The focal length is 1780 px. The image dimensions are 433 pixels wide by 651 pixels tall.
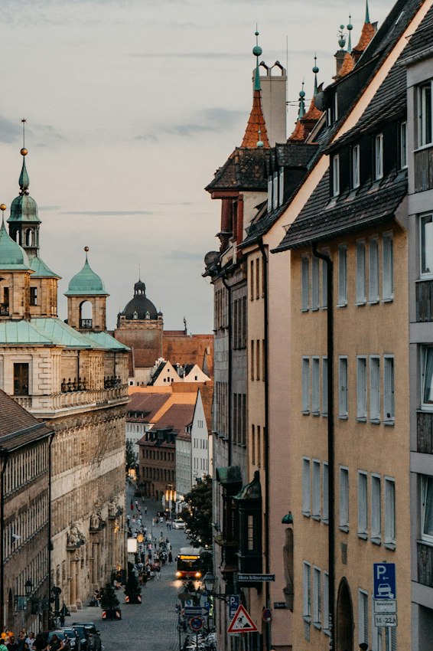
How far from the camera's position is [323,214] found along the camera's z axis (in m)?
42.1

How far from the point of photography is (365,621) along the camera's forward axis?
38153mm

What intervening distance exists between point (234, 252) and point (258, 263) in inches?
390

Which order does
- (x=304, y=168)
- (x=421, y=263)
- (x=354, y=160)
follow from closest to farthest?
(x=421, y=263) < (x=354, y=160) < (x=304, y=168)

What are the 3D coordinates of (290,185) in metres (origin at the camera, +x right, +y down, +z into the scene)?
(2.14, -4.05, 51.58)

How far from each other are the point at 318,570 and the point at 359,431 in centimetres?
635

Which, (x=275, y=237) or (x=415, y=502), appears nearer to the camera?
(x=415, y=502)

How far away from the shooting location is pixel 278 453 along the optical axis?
53.0 meters

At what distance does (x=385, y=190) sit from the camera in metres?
35.9

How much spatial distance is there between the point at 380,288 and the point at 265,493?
1826 centimetres

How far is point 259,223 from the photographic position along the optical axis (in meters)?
56.2

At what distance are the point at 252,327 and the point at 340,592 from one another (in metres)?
17.2

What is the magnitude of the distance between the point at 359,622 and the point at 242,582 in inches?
373

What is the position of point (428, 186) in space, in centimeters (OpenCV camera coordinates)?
(384, -251, 3226)

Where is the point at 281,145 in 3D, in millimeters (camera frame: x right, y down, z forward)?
(1905, -5242, 51710)

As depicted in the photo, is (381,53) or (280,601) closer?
(381,53)

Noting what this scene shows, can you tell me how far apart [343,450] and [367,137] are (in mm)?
7216

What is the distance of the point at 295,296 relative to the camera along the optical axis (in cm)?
4648

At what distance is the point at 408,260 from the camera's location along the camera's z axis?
33745 millimetres

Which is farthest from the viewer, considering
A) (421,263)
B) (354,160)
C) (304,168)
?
(304,168)

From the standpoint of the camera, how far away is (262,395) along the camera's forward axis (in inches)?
2182

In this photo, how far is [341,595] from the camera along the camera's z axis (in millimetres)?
41175
